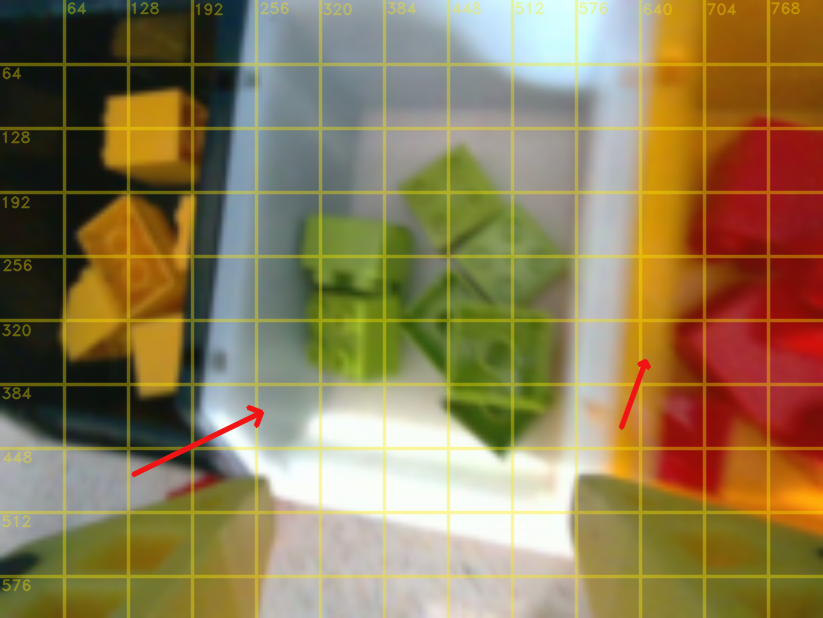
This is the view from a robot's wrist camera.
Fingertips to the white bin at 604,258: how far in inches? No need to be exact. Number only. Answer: 3
